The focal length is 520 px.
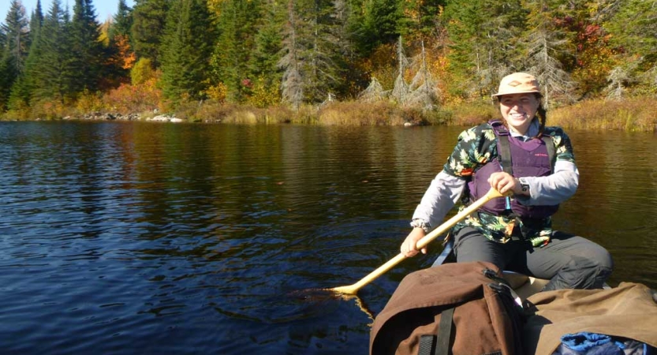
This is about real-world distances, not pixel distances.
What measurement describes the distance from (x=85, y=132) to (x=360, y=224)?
2774 cm

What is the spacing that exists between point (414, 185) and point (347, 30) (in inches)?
1593

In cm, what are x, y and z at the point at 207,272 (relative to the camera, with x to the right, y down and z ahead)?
(-126, 99, 541)

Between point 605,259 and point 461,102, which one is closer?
point 605,259

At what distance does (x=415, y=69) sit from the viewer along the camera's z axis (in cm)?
4809

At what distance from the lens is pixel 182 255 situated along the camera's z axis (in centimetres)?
601

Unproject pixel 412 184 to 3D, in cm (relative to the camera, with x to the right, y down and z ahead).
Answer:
(176, 14, 1084)

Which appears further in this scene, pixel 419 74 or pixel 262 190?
pixel 419 74

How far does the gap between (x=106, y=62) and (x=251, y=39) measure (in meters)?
26.8

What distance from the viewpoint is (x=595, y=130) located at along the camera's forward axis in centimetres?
2552

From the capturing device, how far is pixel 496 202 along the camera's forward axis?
378 cm

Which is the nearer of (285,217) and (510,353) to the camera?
(510,353)

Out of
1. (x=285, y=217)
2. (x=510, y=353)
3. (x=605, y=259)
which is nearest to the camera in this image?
(x=510, y=353)

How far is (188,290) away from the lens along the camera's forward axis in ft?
16.2

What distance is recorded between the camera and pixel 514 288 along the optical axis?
3725 millimetres

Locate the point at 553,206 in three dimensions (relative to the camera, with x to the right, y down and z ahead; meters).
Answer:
(1.64, 0.21, 3.79)

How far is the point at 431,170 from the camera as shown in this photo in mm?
12883

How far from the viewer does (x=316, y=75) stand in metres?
43.9

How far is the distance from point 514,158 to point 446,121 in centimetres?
3260

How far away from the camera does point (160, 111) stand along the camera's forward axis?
184ft

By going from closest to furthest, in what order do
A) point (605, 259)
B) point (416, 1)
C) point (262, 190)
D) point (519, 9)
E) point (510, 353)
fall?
point (510, 353) < point (605, 259) < point (262, 190) < point (519, 9) < point (416, 1)

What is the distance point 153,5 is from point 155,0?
84 centimetres

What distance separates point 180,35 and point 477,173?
178 feet
